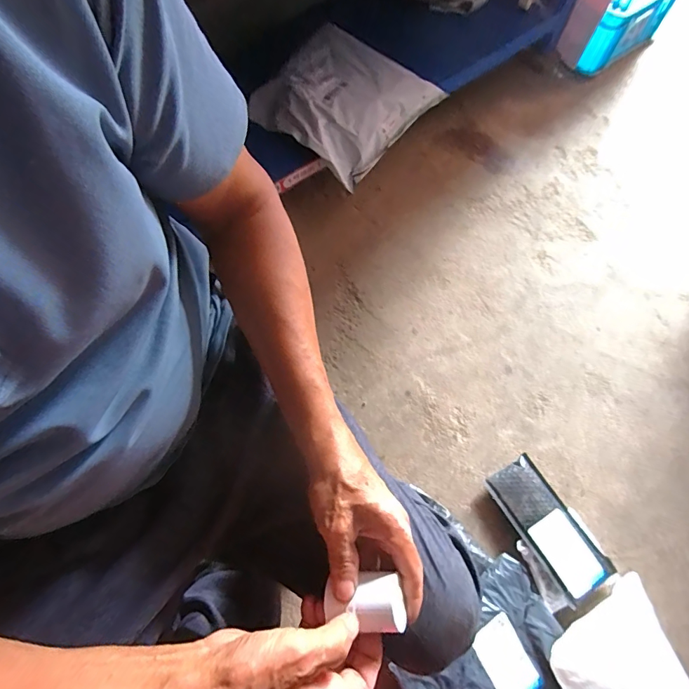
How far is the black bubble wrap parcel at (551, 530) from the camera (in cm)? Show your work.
Endpoints: (505, 466), (596, 589)
True size ≈ 27.8 cm
Size in the image = √((596 - 505)² + (589 - 466)²) = 153 px
Focal length ≈ 420 px
Distance = focal length · true size / size in the image = 420 · 27.8 / 153 = 76.3 cm
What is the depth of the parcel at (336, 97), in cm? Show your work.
Endpoints: (249, 115), (447, 95)
True size ≈ 45.6 cm
Size in the image = √((447 - 249)² + (115 - 95)²) = 199 px
Distance = focal length · true size / size in the image = 420 · 45.6 / 199 = 96.2 cm
